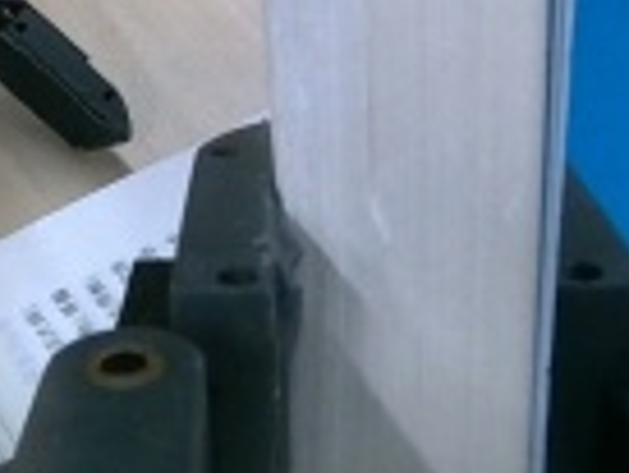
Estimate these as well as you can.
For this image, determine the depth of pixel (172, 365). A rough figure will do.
Pixel (172, 365) sits about 73 mm away.
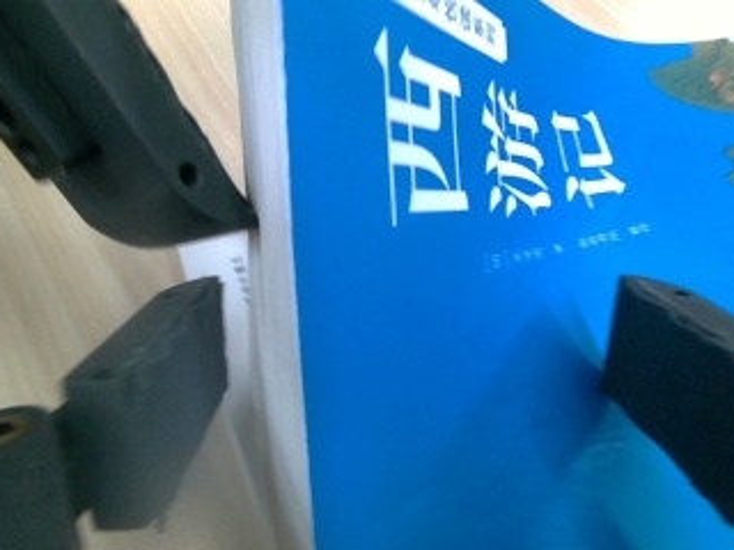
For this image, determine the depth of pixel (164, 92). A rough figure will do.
Pixel (164, 92) sits about 63 mm away.
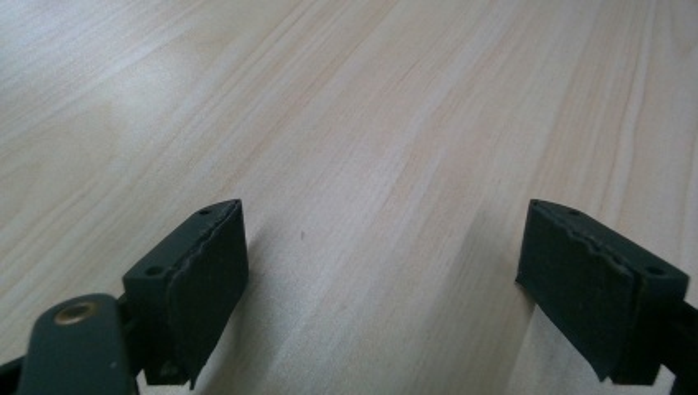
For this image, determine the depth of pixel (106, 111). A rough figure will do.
Pixel (106, 111) sits about 132 mm away.
